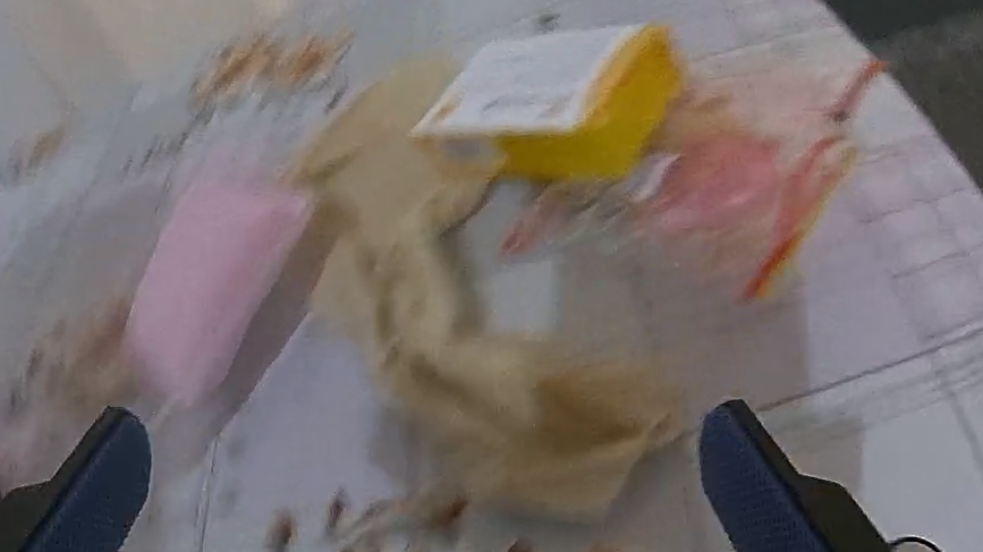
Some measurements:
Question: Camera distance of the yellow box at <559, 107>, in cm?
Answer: 29.9 cm

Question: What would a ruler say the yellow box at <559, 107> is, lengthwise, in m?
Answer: 0.125 m

